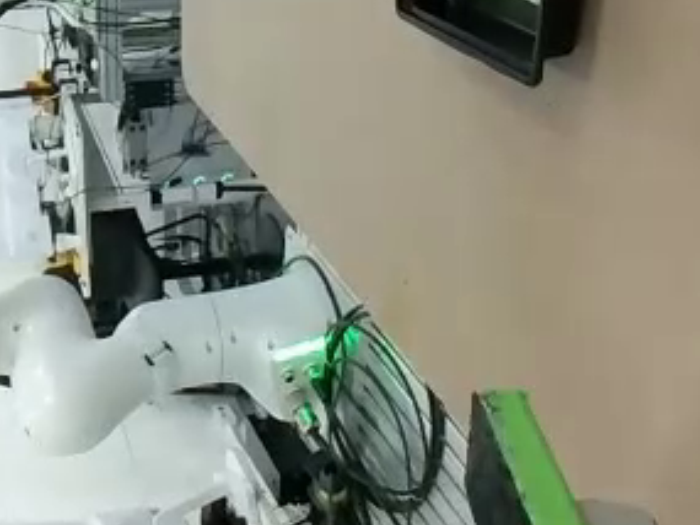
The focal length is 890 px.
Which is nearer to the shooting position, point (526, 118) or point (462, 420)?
point (526, 118)

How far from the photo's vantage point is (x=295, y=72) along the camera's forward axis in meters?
0.718

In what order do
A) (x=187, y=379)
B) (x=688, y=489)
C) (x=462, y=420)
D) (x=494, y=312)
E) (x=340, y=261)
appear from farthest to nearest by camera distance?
(x=187, y=379) → (x=340, y=261) → (x=462, y=420) → (x=494, y=312) → (x=688, y=489)

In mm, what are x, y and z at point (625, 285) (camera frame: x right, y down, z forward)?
(125, 12, 393)

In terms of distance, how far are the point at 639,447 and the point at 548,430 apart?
0.073 meters

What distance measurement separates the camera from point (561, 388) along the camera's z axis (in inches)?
17.61

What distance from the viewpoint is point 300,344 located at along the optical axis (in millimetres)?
1048

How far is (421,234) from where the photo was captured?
566mm

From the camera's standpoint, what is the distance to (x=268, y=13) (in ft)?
2.472

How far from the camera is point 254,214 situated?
11.244ft

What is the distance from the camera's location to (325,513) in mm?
1132

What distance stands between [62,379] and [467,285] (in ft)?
1.901

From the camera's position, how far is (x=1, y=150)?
2.609 m

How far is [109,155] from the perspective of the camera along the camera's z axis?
9.969 feet

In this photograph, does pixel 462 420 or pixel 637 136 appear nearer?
pixel 637 136

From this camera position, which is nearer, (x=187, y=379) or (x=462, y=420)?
(x=462, y=420)

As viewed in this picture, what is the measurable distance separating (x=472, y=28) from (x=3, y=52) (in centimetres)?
284.4

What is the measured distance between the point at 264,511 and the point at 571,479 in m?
0.908

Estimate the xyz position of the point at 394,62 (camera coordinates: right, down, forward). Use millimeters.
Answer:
(30, -129, 564)

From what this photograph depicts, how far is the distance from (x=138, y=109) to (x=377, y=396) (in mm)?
2088

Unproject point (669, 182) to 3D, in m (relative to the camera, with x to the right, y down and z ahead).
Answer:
(0.134, -0.032, 0.357)

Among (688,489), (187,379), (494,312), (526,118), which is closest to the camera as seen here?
(688,489)

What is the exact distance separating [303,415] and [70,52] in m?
2.099
